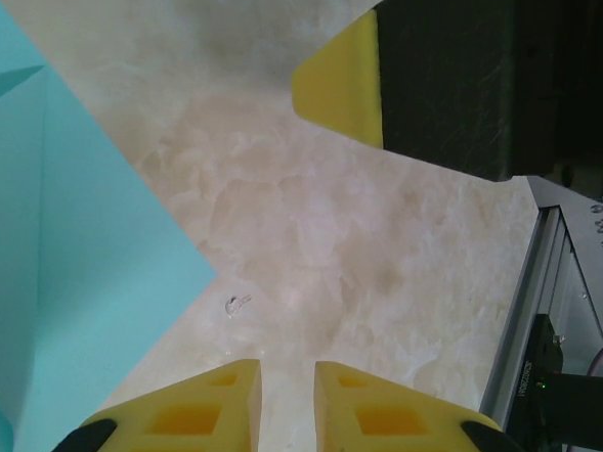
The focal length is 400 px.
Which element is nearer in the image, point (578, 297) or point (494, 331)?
point (494, 331)

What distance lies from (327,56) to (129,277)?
9.9 centimetres

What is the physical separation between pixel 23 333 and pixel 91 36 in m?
0.107

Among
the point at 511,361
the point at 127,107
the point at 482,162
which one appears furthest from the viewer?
the point at 511,361

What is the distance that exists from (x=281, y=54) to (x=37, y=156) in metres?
0.138

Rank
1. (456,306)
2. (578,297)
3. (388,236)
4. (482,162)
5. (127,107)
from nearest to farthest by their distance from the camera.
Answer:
(482,162), (127,107), (388,236), (456,306), (578,297)

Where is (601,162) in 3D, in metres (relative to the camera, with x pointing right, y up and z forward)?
(0.061, 0.013, 0.084)

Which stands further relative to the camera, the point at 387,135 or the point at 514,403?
the point at 514,403

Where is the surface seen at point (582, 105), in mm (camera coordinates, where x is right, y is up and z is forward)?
(60, 26, 88)

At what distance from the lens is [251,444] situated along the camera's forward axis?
0.074m

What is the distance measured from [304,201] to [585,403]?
30.2 centimetres

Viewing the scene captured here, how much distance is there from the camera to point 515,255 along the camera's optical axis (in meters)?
0.436

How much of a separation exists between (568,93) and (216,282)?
5.23 inches

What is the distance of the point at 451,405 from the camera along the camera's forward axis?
0.228ft

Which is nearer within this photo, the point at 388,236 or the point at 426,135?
the point at 426,135

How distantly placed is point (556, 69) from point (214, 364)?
14.7 cm

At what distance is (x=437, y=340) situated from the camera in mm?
290

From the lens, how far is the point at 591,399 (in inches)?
12.98

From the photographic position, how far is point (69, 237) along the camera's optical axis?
129mm

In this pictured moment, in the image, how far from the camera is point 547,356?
1.398 feet

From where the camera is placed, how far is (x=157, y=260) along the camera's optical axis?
150mm

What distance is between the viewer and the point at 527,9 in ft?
0.283

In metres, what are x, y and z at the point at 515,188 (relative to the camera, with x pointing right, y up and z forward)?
(0.245, 0.043, 0.469)
